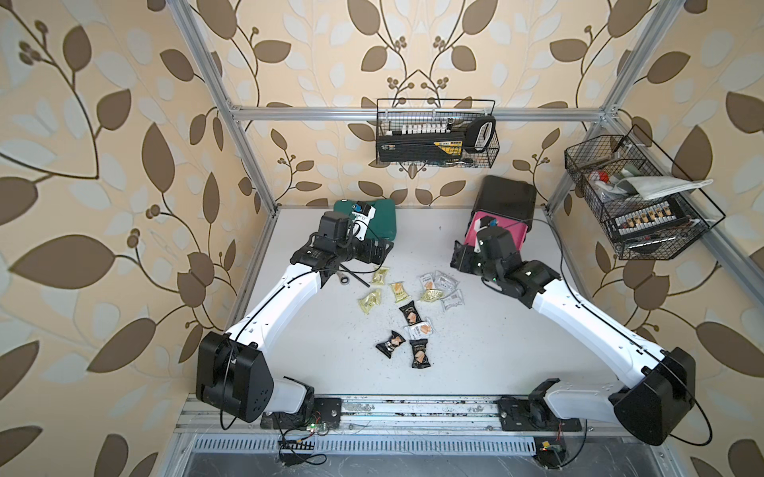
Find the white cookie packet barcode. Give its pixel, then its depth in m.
(456, 298), 0.950 m
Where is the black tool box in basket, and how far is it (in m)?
(412, 143), 0.834 m
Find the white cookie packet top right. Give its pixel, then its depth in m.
(443, 282), 0.982 m
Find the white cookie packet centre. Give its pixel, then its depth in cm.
(421, 330), 88.2 cm
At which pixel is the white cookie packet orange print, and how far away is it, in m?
(427, 280), 0.993 m
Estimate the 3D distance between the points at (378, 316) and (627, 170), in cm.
80.1
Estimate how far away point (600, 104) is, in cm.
91.5
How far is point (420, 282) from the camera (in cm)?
99.4
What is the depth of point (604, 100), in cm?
91.1
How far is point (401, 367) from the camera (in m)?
0.836
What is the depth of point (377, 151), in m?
0.855
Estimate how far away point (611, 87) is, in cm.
88.0
